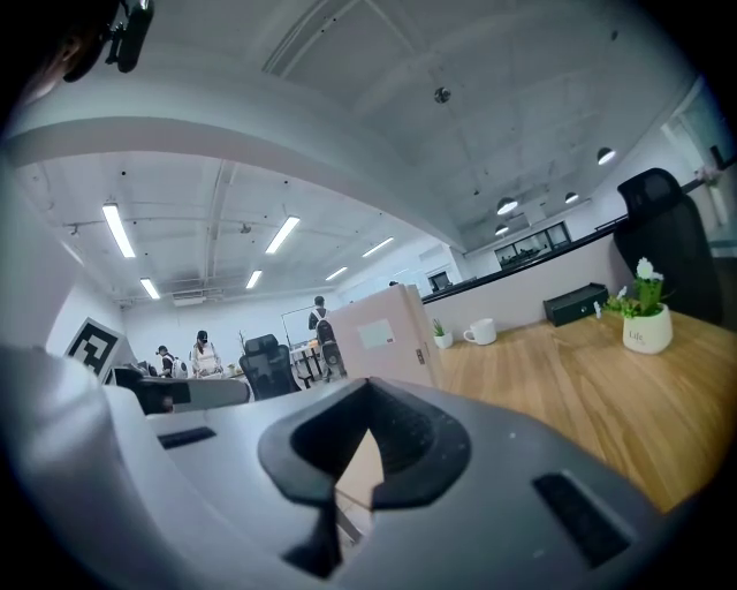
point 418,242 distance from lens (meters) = 5.21
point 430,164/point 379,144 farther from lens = point 430,164
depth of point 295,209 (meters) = 3.34
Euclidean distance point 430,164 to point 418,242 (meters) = 2.57
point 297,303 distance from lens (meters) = 5.95
